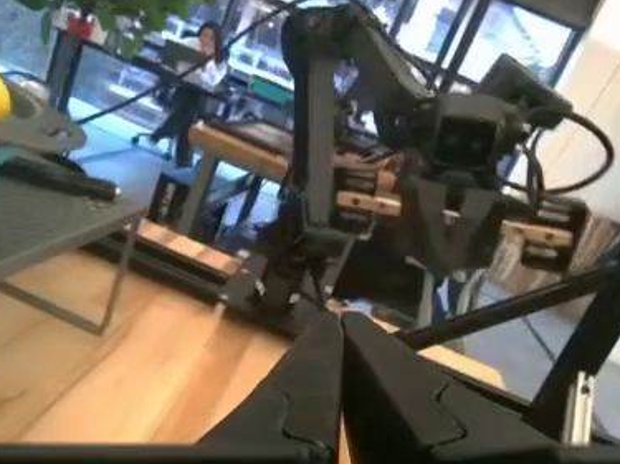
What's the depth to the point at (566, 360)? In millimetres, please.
631 millimetres from the camera.
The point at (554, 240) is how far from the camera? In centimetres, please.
The point at (554, 240) sits about 39.1 centimetres away.
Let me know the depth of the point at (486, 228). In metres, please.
It's 0.378 metres away.
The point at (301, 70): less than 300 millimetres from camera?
no
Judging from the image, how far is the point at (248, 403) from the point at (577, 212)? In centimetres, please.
That's roughly 37.3 centimetres.
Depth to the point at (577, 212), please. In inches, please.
It's roughly 15.0 inches from the lens.
